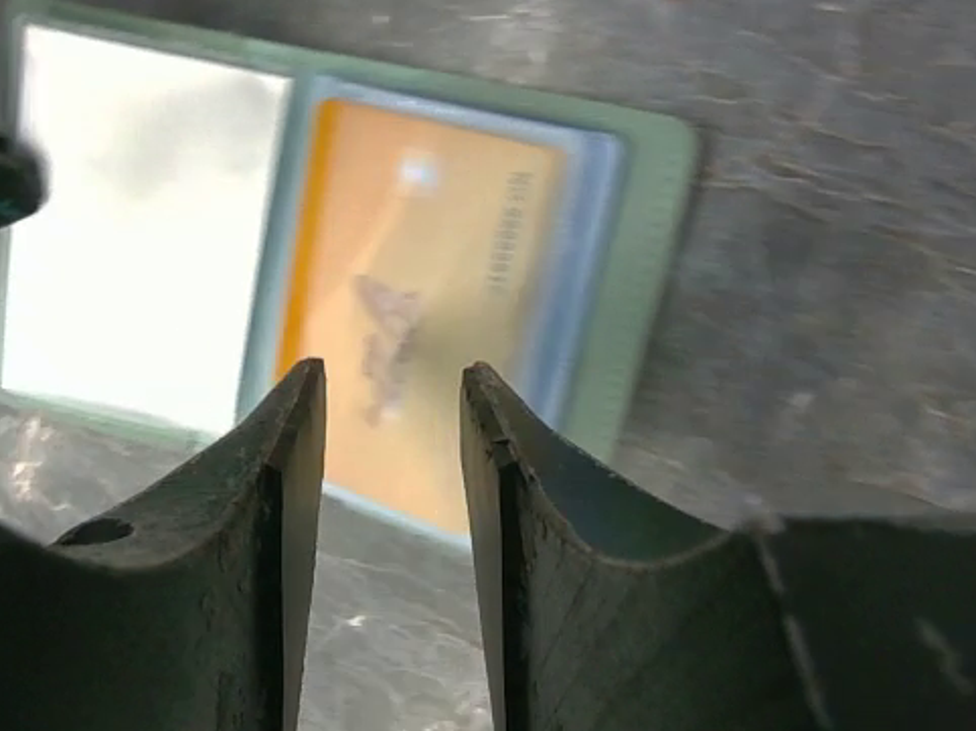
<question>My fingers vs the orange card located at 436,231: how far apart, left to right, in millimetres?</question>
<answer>right by 10 millimetres</answer>
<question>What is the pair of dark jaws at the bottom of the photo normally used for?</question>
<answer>gripping and picking up objects</answer>
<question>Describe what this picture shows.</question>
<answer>Two dark gripper jaws reach over a green-edged holder with a blank white panel on the left and an orange-beige printed card on the right, lying on a grey, marbled surface.</answer>
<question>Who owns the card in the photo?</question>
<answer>The photo can't show who owns the card.</answer>
